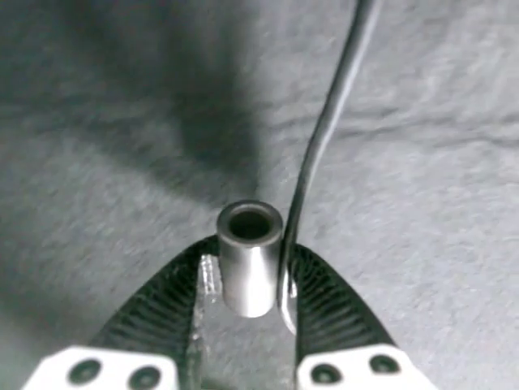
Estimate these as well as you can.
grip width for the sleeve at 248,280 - 19 millimetres
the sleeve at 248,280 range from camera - 115 millimetres
